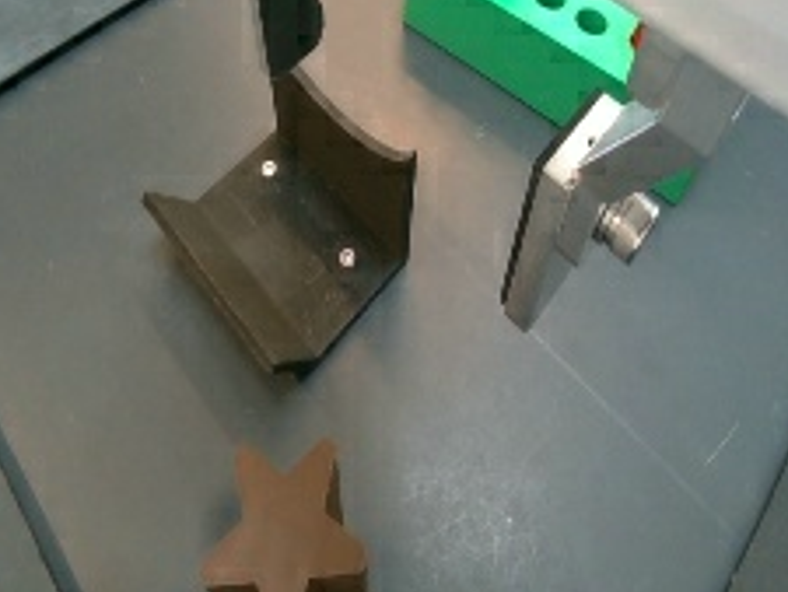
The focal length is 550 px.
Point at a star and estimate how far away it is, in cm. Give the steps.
Location: (288, 572)
Edges: (204, 565), (365, 565)
Size in the image = 365 − 204 = 161 px
Real size ≈ 5.2 cm
Distance from the camera = focal length × real size / size in the image = 550 × 5.2 / 161 = 17.8 cm
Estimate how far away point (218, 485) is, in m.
0.28
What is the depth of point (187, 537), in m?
0.27
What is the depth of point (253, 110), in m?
0.40
